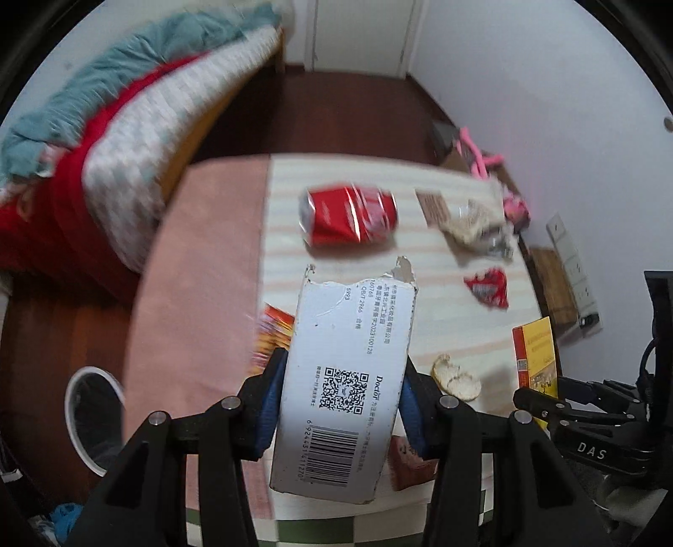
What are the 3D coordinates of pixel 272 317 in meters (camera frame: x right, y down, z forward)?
(-0.068, 0.032, 0.256)

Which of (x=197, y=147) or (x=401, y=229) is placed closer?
(x=401, y=229)

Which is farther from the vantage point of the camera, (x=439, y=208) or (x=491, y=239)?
(x=439, y=208)

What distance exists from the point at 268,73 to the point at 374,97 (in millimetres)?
960

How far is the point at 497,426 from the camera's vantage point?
0.064 meters

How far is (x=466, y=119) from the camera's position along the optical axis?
1.110m

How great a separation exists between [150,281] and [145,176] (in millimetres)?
236

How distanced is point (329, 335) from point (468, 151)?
1143 millimetres

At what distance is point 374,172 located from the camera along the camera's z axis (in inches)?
15.13

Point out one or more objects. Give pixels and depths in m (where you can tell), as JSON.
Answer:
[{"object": "white bin", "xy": [91, 417]}, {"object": "crushed red can", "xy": [349, 217], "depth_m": 0.278}, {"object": "red wrapper", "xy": [488, 288], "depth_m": 0.278}, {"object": "silver bread wrapper", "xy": [475, 223], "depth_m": 0.288}, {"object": "yellow box", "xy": [536, 358], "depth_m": 0.180}, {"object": "striped table", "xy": [442, 320], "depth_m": 0.283}]

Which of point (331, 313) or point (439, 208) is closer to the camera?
point (331, 313)

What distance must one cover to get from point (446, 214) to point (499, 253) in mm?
101

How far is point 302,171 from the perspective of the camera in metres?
0.370

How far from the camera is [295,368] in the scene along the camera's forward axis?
93 mm

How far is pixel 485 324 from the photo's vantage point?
0.934ft

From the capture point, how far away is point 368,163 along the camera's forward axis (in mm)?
392

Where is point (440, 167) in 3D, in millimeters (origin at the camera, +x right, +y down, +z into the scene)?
(433, -505, 964)

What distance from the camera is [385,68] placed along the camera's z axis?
167.6 cm
